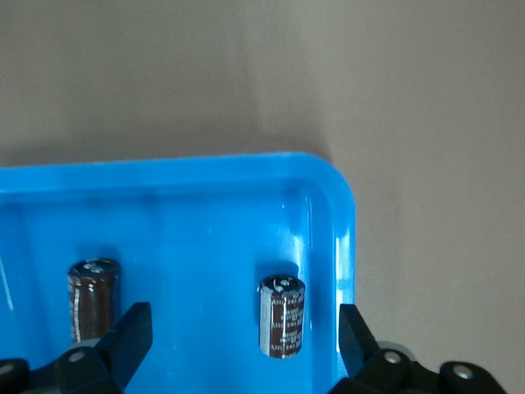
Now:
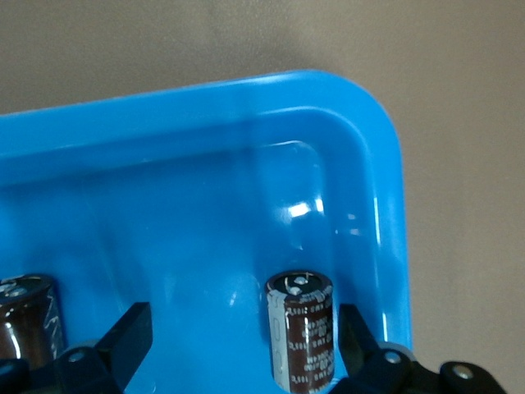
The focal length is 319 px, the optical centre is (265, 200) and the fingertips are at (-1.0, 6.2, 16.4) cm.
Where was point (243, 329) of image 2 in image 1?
[242, 311]
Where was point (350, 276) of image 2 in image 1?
[319, 283]
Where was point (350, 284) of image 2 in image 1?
[318, 288]
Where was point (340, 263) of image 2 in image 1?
[312, 274]
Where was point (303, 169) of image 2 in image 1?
[293, 210]
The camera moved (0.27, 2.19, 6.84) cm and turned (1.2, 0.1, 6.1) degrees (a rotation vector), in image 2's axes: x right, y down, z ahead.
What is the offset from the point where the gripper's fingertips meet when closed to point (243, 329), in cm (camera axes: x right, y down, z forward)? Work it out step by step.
Same point in image 1: (242, 311)
Lens distortion: small, but the point shifts too little to triangulate reliably
Depth by eye ≈ 16.1 cm
Right of the camera = (x − centre x) × depth / focal length = (243 − 265) × 16.1 / 319 = -1.1 cm
Down from the camera = (y − centre y) × depth / focal length = (329 − 200) × 16.1 / 319 = 6.5 cm
From the fingertips = (right, down, depth) − fingertips = (-1.1, 6.5, 16.1) − (-1.0, 6.2, 16.4) = (-0.1, 0.3, -0.3) cm
Is that point where the fingertips would close? yes
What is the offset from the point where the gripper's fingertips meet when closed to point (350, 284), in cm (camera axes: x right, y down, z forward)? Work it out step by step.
Same point in image 1: (318, 288)
Lens distortion: small
Corrected for the turn = (318, 288) rotated by (-1.2, -0.1, -6.1) degrees = (327, 289)
Shift in x = 327 − 350 = -23 px
Pixels from centre = 327 − 265 = 62 px
Depth = (focal length × move right − pixels from centre × move ahead) / shift = (319 × 0.27 − 62 × 6.84) / (-23) = (86.13 − 424.08) / (-23) = -337.95 / (-23) = 14.7 cm
Right of the camera = (x − centre x) × depth / focal length = (350 − 265) × 14.7 / 319 = 3.9 cm
Down from the camera = (y − centre y) × depth / focal length = (284 − 200) × 14.7 / 319 = 3.9 cm
From the fingertips = (right, down, depth) − fingertips = (3.9, 3.9, 14.7) − (-1.0, 6.2, 16.4) = (4.9, -2.3, -1.7) cm
Is that point where the fingertips would close? no
